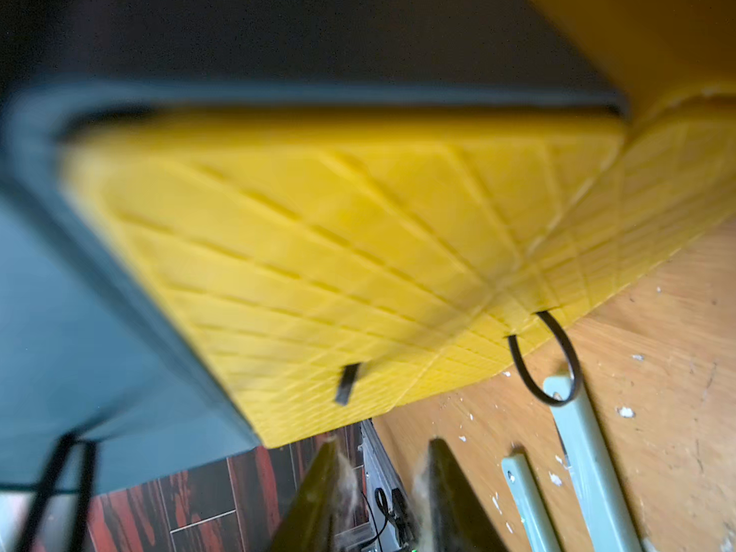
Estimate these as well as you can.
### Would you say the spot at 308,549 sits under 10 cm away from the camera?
yes

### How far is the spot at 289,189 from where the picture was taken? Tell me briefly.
Close to 3.9 cm.

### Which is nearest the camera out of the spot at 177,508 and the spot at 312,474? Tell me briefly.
The spot at 312,474, by the look of it.

